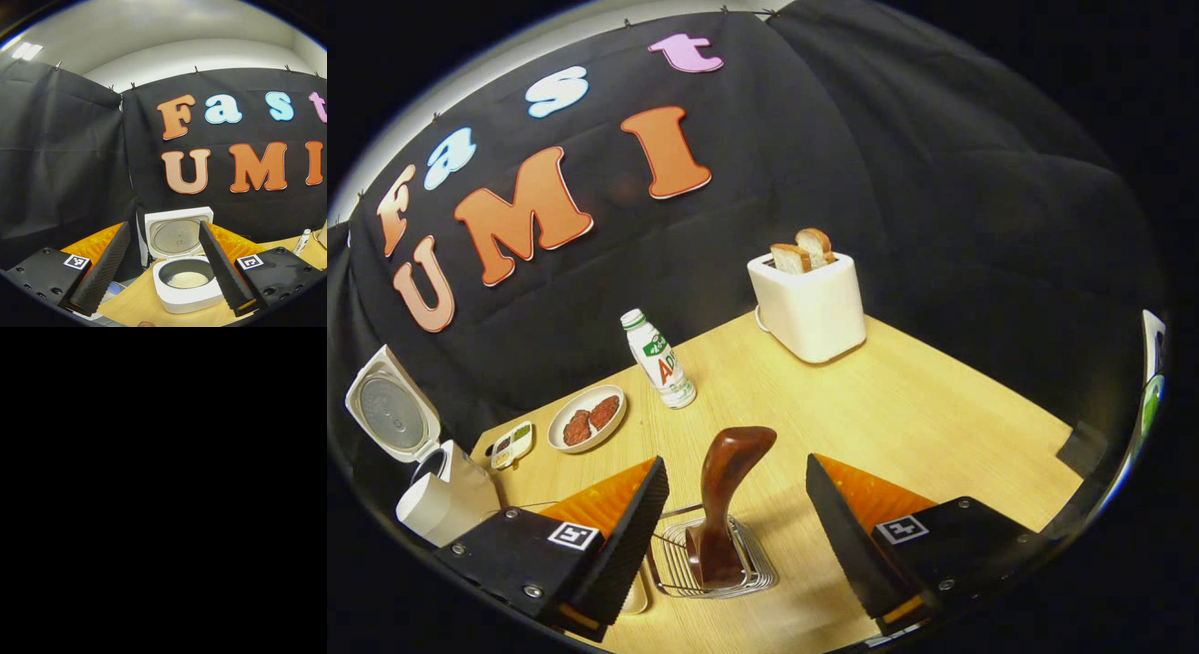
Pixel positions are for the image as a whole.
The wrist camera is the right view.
Prompt: What is the depth value of the wooden spoon at (720, 504)?
Options: 5 inches | 3 inches | 2 inches
Response: 5 inches

Prompt: What is the depth value of the spot at (709, 327)?
Options: 5 inches | 17 inches | 32 inches | 9 inches
Response: 32 inches

Prompt: What is the depth value of the spot at (620, 468)?
Options: 14 inches | 29 inches
Response: 14 inches

Prompt: What is the depth value of the spot at (756, 282)?
Options: 21 inches | 14 inches
Response: 21 inches

